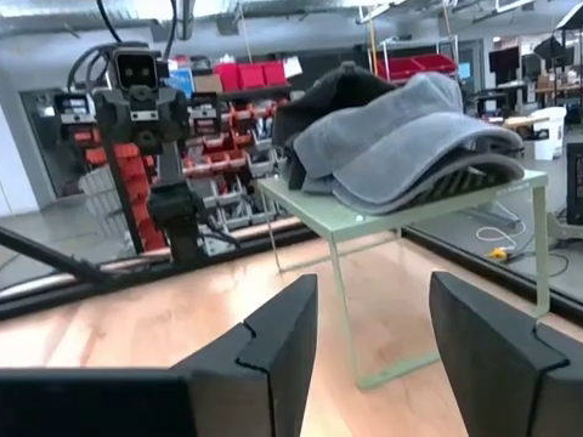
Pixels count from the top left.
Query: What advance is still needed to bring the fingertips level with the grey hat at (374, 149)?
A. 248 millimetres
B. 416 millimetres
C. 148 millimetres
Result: A. 248 millimetres
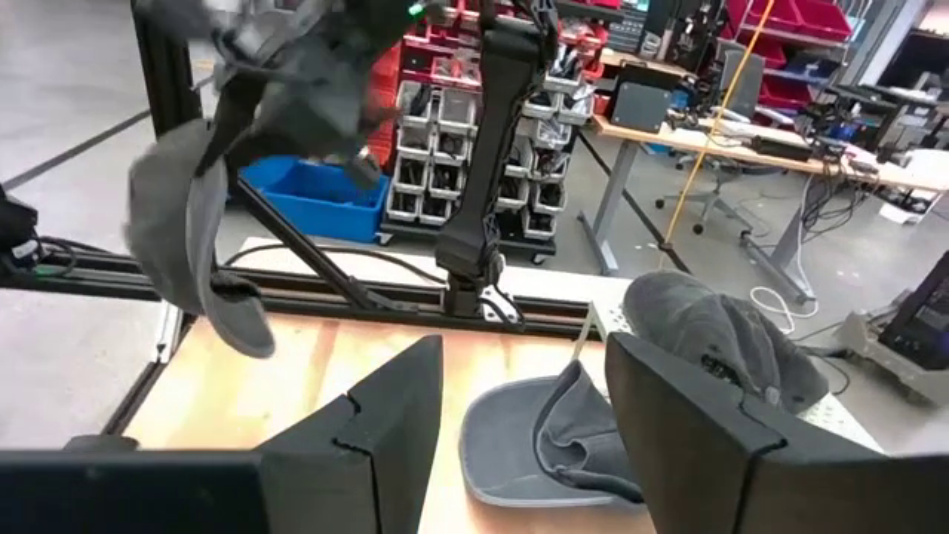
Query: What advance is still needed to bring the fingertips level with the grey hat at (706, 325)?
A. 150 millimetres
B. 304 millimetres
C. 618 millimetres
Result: B. 304 millimetres
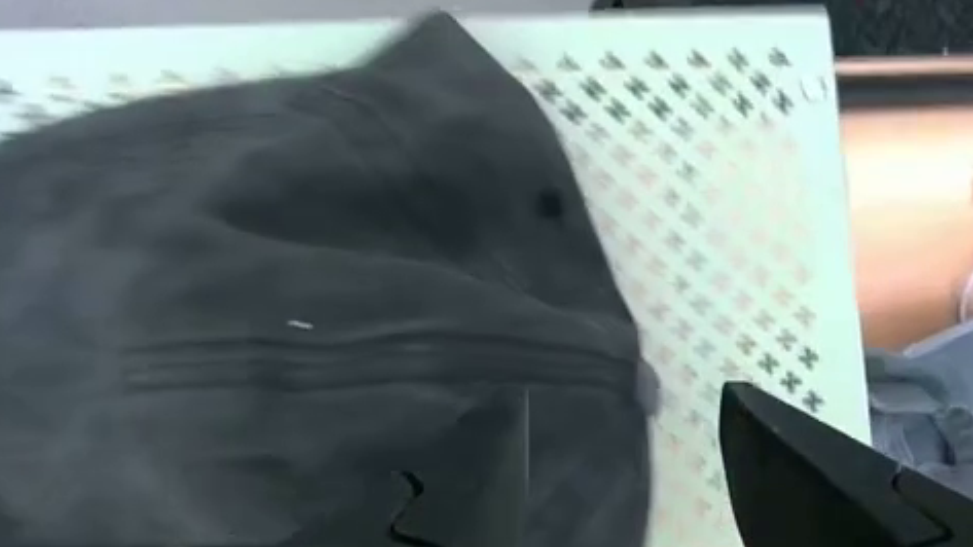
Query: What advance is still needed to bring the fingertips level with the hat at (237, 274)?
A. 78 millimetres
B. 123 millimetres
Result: A. 78 millimetres
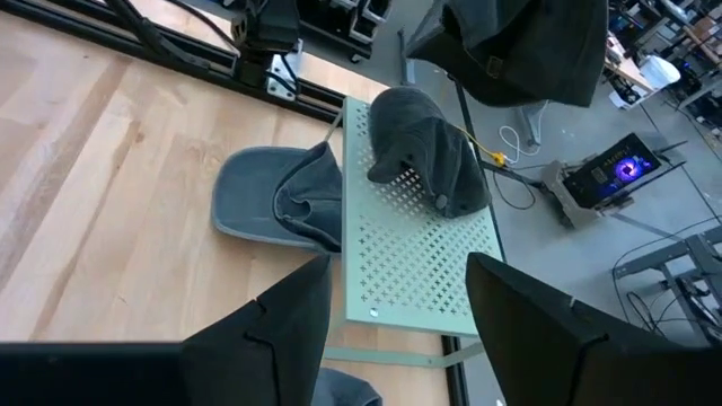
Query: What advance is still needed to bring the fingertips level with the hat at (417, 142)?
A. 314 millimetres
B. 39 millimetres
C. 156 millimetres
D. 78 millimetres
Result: A. 314 millimetres
